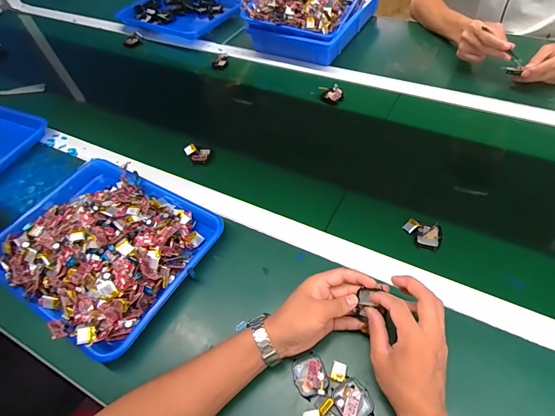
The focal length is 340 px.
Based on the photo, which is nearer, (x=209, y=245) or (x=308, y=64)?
(x=209, y=245)

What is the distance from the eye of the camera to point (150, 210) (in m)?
0.570

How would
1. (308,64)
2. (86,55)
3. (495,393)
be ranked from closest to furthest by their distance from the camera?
1. (495,393)
2. (308,64)
3. (86,55)

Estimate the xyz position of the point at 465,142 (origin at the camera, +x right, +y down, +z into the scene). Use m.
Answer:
(0.595, -0.208, 1.014)

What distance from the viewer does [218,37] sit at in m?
0.975

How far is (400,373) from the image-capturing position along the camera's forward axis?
326mm

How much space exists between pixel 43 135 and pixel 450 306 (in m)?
0.837

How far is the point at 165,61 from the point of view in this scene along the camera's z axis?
1076 millimetres

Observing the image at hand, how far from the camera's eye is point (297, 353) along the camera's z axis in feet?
1.343

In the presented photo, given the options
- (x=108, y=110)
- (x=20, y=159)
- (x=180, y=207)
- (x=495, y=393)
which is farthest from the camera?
(x=108, y=110)

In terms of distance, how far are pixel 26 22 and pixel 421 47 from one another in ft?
4.213

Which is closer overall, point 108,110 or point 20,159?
point 20,159

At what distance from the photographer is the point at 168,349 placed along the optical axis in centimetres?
46.8

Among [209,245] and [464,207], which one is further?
[464,207]

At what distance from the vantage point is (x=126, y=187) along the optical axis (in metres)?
0.595

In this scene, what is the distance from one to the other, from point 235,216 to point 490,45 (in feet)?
1.979

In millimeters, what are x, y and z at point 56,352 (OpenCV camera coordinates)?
(-320, 211, 521)

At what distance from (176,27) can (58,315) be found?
807 mm

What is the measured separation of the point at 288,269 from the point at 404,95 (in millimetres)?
459

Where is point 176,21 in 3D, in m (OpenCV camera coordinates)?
(-0.282, -0.528, 0.979)

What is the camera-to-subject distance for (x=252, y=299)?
50.9 cm

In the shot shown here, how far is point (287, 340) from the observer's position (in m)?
0.389

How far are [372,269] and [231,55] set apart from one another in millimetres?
658
